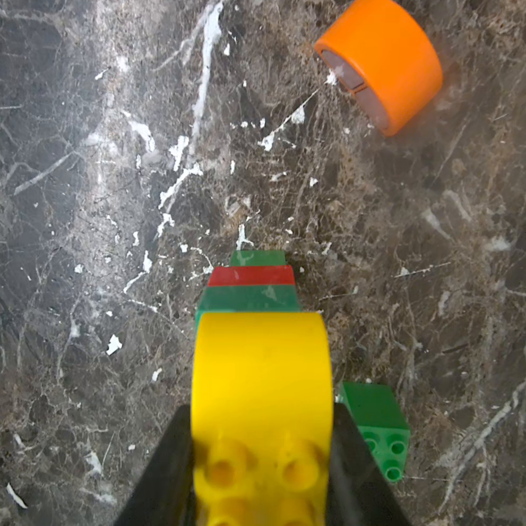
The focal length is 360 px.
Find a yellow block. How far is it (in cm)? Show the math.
Location: (260, 369)
Endpoints: (191, 426), (331, 426)
Apparent size = 331 - 191 = 140 px
True size: about 3.2 cm
Distance = focal length * true size / apparent size = 360 * 3.2 / 140 = 8.2 cm
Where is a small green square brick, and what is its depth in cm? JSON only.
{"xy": [370, 402], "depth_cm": 22.0}
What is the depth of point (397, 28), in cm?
16.2
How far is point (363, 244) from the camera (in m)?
0.220
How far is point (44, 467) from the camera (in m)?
0.257
